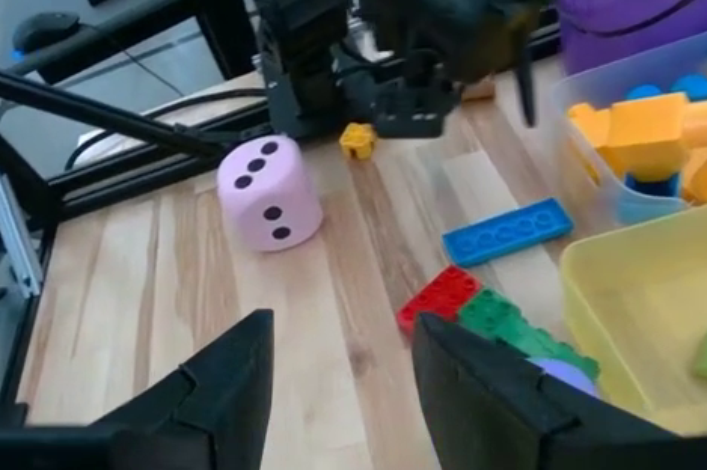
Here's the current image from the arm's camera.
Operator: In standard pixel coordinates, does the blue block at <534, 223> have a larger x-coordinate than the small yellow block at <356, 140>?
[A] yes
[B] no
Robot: A
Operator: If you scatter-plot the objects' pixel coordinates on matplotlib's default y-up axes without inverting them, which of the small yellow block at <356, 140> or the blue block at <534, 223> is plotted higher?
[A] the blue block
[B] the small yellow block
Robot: A
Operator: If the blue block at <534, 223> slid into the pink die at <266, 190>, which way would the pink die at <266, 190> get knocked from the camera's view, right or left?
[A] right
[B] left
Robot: B
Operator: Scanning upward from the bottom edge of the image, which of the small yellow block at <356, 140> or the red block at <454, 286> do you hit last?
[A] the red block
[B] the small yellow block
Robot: B
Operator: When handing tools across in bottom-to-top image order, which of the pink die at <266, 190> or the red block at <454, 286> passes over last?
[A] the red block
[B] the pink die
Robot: B
